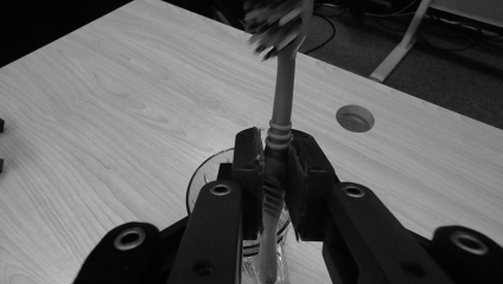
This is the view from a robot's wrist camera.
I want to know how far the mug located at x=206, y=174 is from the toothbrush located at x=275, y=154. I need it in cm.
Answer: Approximately 11.6 centimeters.
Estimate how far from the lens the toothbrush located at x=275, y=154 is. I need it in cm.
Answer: Approximately 9.4 centimeters.
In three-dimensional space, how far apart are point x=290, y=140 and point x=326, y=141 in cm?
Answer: Approximately 24.5 centimeters.
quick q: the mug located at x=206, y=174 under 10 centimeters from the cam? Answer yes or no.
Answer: No.
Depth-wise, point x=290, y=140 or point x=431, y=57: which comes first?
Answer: Point x=290, y=140.
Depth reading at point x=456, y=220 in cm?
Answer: Approximately 26.0 centimeters.
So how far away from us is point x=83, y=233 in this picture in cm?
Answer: Approximately 26.9 centimeters.
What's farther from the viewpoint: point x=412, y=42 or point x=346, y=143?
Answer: Point x=412, y=42.
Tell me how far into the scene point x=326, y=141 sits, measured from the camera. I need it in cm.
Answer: Approximately 32.5 centimeters.
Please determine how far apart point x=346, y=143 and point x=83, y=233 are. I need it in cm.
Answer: Approximately 31.5 centimeters.
